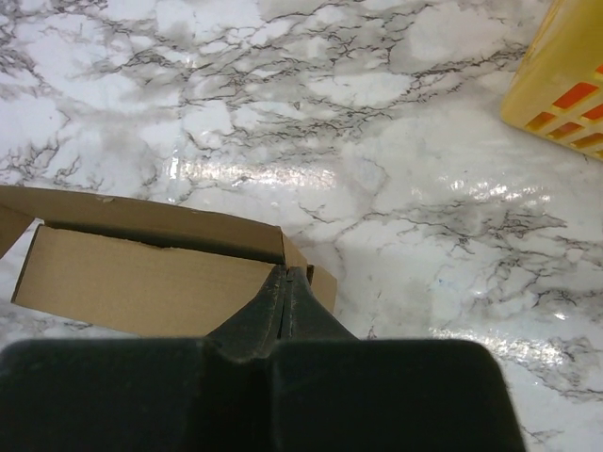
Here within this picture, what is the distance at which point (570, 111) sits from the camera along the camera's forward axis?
18.2 centimetres

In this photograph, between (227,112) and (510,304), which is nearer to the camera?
(510,304)

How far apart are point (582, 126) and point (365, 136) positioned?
13.2cm

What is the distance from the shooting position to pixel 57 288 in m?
0.218

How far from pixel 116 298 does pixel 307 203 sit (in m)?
0.146

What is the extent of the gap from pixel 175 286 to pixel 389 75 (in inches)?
8.21

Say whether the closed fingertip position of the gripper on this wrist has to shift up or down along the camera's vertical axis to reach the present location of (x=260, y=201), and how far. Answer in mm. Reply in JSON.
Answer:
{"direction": "up", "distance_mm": 41}

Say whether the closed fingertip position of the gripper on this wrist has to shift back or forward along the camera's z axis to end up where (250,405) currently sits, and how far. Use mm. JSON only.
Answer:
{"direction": "back", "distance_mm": 96}

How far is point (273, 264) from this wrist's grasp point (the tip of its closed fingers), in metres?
0.042

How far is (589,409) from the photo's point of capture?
0.247 meters

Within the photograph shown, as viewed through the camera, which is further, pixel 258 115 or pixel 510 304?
pixel 258 115

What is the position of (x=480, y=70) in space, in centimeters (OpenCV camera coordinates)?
(12.5, -11.2, 25.9)

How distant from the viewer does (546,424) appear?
253 millimetres

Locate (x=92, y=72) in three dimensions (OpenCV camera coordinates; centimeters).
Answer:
(-18.6, -13.7, 32.2)

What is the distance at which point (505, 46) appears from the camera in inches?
10.07

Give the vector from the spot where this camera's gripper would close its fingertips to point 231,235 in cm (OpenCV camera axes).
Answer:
(-2.7, -1.6, 2.2)

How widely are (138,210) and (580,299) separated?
28.1cm

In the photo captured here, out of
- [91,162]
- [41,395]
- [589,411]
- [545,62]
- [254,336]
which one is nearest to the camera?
[41,395]

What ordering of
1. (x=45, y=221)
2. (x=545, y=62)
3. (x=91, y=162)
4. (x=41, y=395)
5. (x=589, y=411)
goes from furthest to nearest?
(x=91, y=162) → (x=589, y=411) → (x=45, y=221) → (x=545, y=62) → (x=41, y=395)

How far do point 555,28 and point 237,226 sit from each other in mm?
150

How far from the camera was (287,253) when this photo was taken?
0.172 metres

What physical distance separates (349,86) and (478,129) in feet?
0.322

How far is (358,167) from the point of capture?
0.277 metres

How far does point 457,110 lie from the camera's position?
26.2 centimetres

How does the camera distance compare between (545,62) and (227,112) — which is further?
(227,112)

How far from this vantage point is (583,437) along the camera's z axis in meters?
0.248

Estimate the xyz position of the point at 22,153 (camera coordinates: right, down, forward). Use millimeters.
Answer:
(-261, -68, 338)
